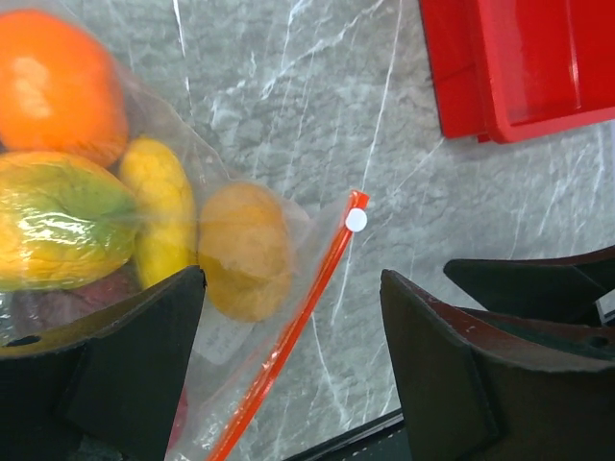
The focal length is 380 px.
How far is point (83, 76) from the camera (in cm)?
17.9
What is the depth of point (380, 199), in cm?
35.5
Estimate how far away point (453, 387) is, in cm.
7.6
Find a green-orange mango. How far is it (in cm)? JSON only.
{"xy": [69, 223], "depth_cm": 15.4}
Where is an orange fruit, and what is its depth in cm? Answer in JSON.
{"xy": [61, 86], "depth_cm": 17.2}
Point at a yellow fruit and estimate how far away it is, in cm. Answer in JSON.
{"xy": [244, 240], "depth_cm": 22.6}
